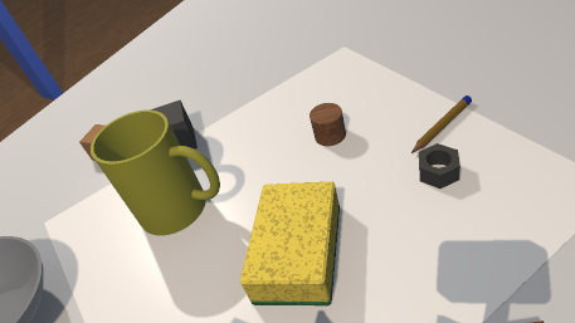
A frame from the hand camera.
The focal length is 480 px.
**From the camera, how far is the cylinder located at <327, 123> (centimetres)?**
51.9 centimetres

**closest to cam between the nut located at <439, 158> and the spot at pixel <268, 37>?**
the nut located at <439, 158>

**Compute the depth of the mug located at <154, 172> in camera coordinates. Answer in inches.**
17.6 inches

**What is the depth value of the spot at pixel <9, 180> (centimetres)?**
62.9 centimetres

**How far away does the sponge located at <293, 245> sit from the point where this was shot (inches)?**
16.1 inches

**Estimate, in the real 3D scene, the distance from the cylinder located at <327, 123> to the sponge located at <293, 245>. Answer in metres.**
0.163 metres

